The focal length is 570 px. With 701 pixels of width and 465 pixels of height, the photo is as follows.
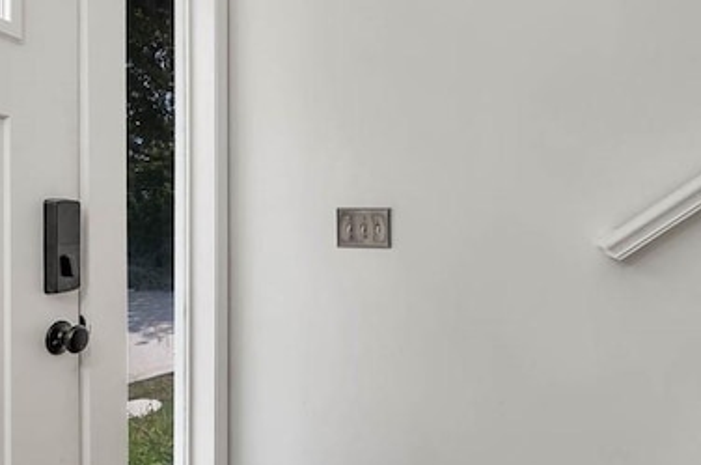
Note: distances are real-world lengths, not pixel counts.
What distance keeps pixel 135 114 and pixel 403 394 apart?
1.02 metres

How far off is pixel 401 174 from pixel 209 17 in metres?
0.71

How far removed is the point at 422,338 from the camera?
1563mm

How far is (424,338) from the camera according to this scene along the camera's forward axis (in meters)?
1.56

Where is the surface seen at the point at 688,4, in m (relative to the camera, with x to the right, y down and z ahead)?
(0.80, -0.54, 1.40)

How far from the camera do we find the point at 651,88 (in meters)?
1.42

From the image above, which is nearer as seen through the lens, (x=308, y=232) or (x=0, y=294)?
(x=0, y=294)

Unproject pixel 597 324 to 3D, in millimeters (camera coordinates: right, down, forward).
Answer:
(620, 232, 1455)

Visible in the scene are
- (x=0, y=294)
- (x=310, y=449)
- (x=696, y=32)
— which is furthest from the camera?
(x=310, y=449)

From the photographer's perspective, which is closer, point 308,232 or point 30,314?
point 30,314

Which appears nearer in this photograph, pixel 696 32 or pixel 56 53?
pixel 56 53

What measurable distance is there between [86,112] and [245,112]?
0.66 meters

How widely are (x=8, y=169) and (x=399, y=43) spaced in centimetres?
104

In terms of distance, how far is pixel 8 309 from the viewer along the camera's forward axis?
89 cm

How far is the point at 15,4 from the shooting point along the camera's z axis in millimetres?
910

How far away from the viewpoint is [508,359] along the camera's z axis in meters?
1.51

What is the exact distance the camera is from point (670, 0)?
1.41 meters

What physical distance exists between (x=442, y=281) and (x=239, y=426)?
0.76 metres

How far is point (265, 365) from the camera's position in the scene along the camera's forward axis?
1.68m

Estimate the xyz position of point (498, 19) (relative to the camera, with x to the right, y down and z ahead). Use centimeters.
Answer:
(38, -55, 150)

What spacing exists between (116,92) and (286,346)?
2.80 ft

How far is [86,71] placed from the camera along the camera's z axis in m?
1.07

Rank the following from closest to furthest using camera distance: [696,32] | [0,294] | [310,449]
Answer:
[0,294]
[696,32]
[310,449]
